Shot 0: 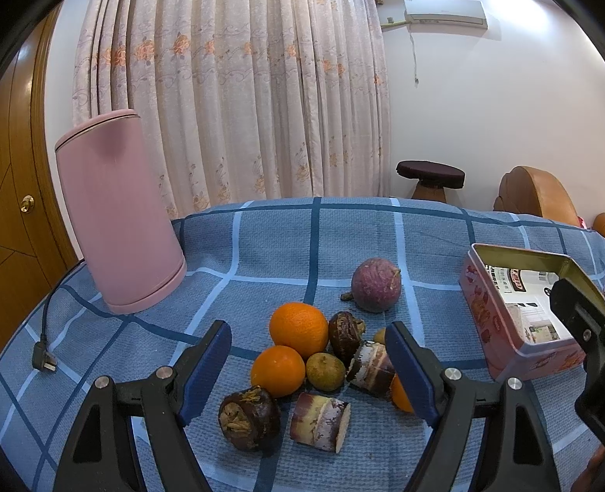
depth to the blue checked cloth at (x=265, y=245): 30.0 centimetres.
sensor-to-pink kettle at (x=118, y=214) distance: 19.8 centimetres.
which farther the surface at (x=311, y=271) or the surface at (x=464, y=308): The surface at (x=311, y=271).
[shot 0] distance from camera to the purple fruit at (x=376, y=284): 19.2 centimetres.
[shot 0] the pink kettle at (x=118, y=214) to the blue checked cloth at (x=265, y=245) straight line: 18.5 centimetres.
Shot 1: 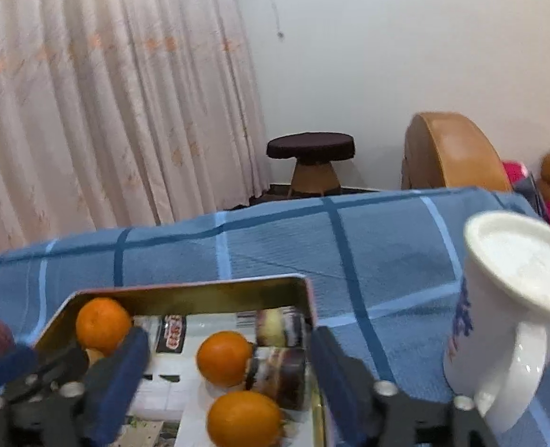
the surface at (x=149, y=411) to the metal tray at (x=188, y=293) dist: 9.4 centimetres.
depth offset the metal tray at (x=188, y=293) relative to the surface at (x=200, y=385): 4.0 centimetres.
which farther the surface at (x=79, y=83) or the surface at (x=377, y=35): The surface at (x=377, y=35).
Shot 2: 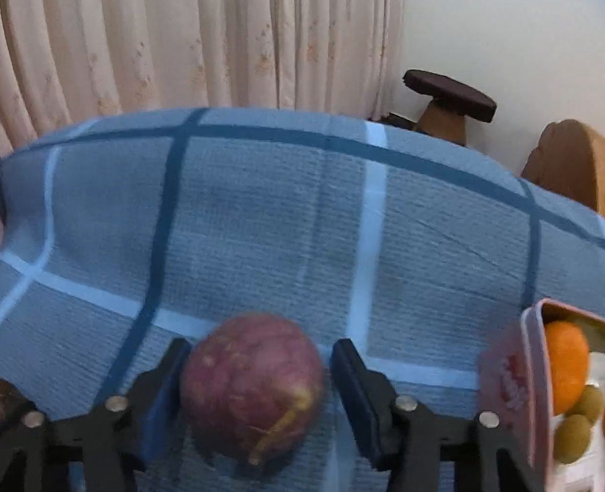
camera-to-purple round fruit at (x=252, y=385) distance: 7.3 centimetres.
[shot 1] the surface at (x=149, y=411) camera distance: 14.7 centimetres.
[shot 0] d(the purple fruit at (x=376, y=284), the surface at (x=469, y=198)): 253.9 centimetres.
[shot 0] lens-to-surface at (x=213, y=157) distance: 95.5 centimetres.
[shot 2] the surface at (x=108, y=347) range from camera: 11.8 centimetres.
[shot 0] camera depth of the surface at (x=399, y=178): 237.3 centimetres.
